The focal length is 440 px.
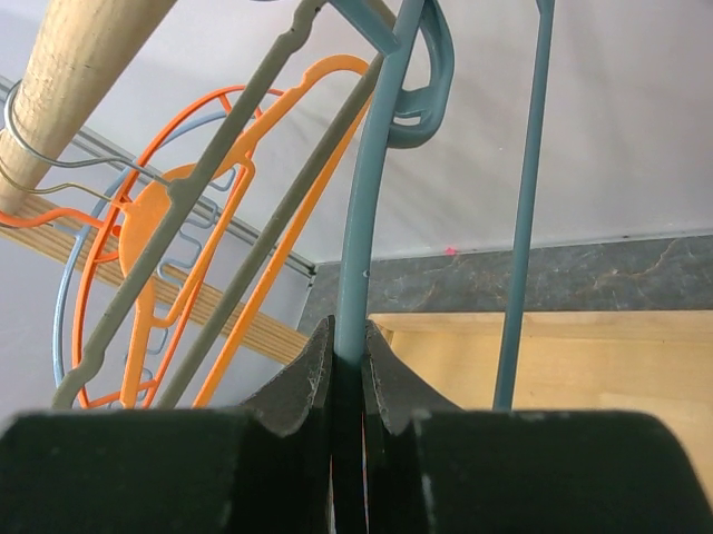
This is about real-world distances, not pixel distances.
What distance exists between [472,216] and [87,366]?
527mm

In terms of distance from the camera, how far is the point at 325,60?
1.140ft

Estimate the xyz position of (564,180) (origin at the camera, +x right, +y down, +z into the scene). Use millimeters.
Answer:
(248, -103, 512)

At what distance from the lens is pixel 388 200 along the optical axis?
2.250 feet

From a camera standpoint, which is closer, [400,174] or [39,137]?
[39,137]

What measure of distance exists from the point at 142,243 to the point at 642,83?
1.402 ft

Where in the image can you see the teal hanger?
(368, 200)

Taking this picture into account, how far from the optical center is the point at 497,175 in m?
0.541

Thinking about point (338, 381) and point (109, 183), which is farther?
point (109, 183)

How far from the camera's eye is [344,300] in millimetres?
114

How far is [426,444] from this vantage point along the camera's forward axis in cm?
3.4

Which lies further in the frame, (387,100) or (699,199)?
(699,199)

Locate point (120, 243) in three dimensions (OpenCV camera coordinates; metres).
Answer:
(-0.166, -0.018, 0.308)

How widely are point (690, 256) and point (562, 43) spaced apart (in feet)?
1.008

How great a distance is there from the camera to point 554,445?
0.033 metres

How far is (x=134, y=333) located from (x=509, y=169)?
1.436 ft

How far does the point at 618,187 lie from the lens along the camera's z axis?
19.38 inches

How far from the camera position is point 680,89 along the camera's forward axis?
363 millimetres
